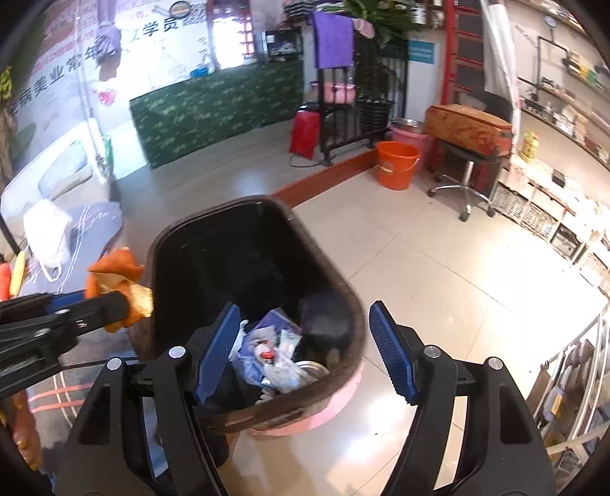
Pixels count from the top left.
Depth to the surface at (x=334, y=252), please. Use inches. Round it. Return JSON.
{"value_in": 42}

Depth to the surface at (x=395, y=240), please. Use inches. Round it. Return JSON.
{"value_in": 43}

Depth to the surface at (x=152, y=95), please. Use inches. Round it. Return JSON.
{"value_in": 55}

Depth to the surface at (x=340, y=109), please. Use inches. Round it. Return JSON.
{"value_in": 51}

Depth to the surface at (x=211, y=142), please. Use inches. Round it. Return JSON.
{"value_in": 79}

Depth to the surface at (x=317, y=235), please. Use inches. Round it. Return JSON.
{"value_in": 45}

